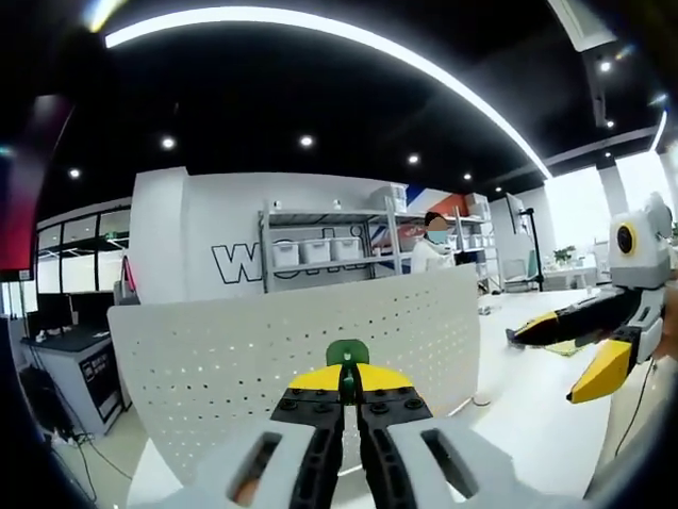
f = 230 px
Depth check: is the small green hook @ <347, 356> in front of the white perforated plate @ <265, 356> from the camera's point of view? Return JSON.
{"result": true}

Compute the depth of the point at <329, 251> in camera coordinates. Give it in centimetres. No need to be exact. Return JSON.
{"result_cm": 236}

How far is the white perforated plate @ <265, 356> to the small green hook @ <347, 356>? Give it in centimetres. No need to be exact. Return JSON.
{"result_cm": 19}

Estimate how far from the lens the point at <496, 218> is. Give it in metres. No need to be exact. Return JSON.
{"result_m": 4.85}

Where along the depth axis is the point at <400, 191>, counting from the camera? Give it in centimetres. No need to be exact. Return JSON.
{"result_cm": 300}

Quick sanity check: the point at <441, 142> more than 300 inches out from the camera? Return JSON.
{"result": false}

